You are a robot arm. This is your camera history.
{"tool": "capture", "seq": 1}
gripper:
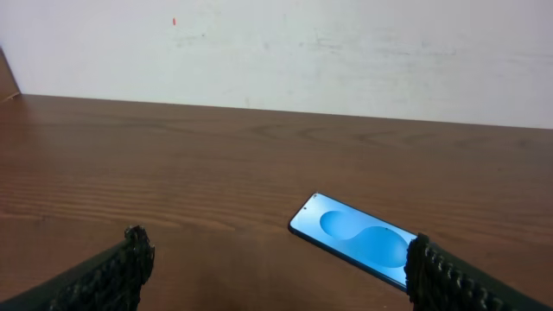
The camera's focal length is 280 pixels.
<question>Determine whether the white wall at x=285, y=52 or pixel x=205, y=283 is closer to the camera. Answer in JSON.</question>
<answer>{"result": "pixel x=205, y=283"}</answer>
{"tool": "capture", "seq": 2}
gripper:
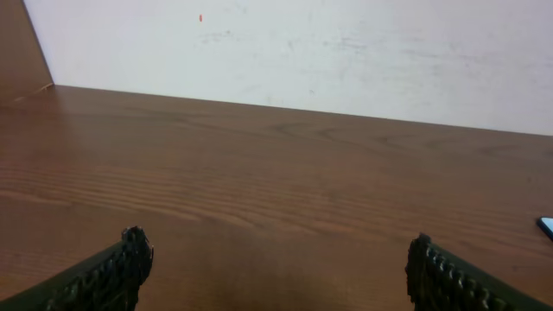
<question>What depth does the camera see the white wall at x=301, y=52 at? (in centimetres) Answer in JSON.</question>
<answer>{"result_cm": 55.2}</answer>
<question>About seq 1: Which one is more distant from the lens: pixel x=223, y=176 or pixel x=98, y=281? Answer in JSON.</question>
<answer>{"result": "pixel x=223, y=176"}</answer>
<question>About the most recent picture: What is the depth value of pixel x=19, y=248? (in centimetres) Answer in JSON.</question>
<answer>{"result_cm": 27.3}</answer>
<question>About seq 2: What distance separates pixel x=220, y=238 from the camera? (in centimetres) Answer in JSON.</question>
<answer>{"result_cm": 30.4}</answer>
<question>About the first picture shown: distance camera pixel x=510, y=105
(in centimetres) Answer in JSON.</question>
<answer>{"result_cm": 60.9}</answer>
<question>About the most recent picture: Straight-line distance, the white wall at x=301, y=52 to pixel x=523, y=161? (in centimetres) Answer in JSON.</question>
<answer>{"result_cm": 45.0}</answer>
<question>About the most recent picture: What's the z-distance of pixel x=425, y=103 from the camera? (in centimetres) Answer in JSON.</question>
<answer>{"result_cm": 58.5}</answer>
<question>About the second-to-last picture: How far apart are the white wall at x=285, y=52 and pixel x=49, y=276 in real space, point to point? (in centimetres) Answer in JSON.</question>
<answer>{"result_cm": 48.7}</answer>
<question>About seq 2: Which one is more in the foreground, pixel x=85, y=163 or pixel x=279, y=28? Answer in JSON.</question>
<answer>{"result": "pixel x=85, y=163"}</answer>
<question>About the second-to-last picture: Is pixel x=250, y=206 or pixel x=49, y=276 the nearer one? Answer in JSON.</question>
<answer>{"result": "pixel x=49, y=276"}</answer>
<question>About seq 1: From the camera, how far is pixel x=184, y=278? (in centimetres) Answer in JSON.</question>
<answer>{"result_cm": 26.2}</answer>
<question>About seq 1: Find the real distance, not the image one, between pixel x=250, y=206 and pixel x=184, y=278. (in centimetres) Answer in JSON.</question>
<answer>{"result_cm": 11.6}</answer>
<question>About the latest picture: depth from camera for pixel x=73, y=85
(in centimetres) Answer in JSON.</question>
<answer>{"result_cm": 62.3}</answer>
